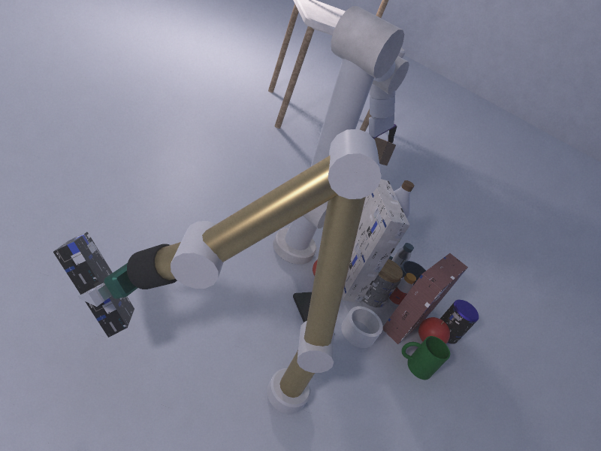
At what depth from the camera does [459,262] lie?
1.093 m

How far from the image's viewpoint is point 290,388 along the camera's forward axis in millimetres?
833

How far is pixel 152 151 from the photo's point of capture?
1.392 m

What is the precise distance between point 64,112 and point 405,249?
119.3 centimetres

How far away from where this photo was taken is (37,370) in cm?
75.7

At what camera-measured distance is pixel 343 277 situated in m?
0.652

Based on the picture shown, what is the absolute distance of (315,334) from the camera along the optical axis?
72.8 cm

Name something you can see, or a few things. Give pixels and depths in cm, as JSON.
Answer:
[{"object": "box", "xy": [424, 297], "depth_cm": 101.4}, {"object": "can", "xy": [460, 319], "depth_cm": 111.7}, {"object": "mug", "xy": [424, 358], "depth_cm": 101.1}, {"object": "bottle", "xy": [403, 254], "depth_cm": 129.5}]

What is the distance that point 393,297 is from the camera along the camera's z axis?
119.7cm

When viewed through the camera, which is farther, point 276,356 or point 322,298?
point 276,356

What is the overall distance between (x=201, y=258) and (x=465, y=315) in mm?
820

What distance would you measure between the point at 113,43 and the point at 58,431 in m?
1.763

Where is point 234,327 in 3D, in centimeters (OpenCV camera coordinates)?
(-15.3, 23.5, 97.2)

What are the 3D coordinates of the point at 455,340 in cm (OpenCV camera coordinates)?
(42.8, 31.8, 116.3)

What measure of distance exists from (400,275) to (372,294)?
0.305ft

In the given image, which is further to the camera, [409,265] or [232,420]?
[409,265]

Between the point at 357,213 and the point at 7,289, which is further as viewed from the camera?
the point at 7,289

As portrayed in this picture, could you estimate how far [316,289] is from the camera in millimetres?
673
